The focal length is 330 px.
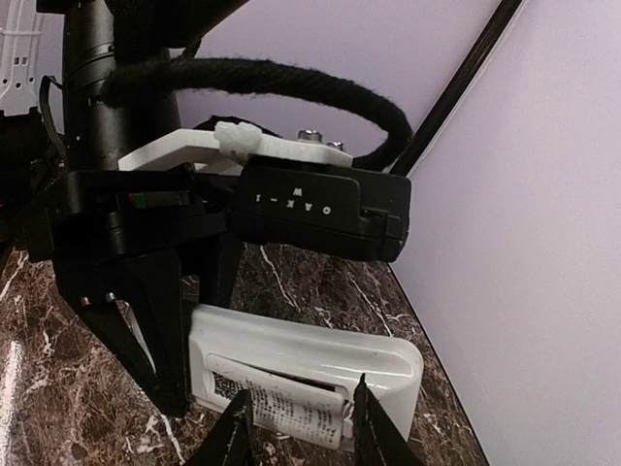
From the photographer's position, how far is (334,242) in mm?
86

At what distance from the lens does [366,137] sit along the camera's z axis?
2.424ft

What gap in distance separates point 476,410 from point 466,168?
0.49 m

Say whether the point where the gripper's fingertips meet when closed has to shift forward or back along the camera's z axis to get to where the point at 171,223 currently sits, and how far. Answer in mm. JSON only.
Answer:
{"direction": "forward", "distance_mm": 19}

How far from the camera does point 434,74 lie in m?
0.66

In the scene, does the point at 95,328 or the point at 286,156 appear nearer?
the point at 286,156

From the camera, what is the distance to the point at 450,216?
657mm

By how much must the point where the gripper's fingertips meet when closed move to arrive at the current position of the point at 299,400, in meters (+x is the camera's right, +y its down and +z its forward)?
(-0.001, 0.002, 0.005)

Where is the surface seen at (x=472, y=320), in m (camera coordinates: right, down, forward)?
(0.322, 0.164, 0.558)

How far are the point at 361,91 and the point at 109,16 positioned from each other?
0.411 ft

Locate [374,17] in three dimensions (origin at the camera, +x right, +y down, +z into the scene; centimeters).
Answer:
(14.2, -42.2, 54.7)

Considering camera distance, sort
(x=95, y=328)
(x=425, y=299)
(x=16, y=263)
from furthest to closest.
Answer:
(x=425, y=299), (x=16, y=263), (x=95, y=328)

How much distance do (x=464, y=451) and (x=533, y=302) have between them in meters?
0.27

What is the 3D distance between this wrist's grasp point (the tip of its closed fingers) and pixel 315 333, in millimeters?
25

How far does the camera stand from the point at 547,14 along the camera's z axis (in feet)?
1.54

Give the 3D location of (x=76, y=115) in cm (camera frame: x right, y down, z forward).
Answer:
(-9.3, -4.9, 11.0)

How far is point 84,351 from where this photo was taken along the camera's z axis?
29.0cm

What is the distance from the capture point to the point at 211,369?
0.12 meters

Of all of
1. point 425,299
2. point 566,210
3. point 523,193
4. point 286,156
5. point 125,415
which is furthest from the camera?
point 425,299

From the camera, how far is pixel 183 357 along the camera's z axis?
0.389 ft

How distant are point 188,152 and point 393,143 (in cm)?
6.3

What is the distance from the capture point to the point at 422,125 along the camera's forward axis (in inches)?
29.42

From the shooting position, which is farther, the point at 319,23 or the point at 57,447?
the point at 319,23

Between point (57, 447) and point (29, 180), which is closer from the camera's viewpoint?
point (57, 447)

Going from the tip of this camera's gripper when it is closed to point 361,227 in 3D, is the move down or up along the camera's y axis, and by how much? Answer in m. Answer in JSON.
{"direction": "up", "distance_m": 0.053}

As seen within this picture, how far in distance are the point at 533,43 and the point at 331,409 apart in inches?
30.89

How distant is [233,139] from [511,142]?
652 millimetres
